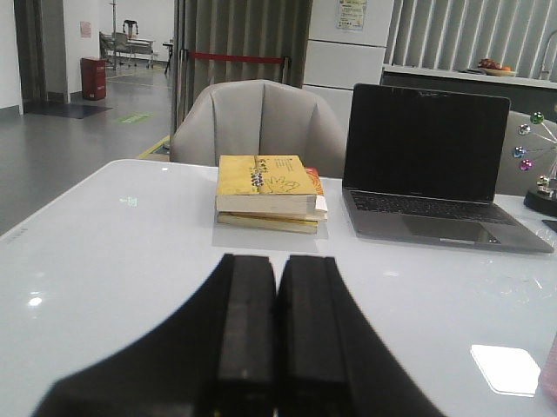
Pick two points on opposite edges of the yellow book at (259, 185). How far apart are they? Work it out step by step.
Actual size: about 14.0 cm
Opposite edges: (218, 185), (312, 185)
Size in the image = 312 - 218 = 94 px
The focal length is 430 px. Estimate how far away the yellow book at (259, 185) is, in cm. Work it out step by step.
Depth = focal length * actual size / size in the image = 430 * 14.0 / 94 = 64.0 cm
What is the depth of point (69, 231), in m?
0.578
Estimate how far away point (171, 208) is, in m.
0.682
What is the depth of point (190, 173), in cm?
85.5
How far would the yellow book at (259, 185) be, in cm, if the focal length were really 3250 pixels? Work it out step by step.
Depth = focal length * actual size / size in the image = 3250 * 14.0 / 94 = 484.0 cm
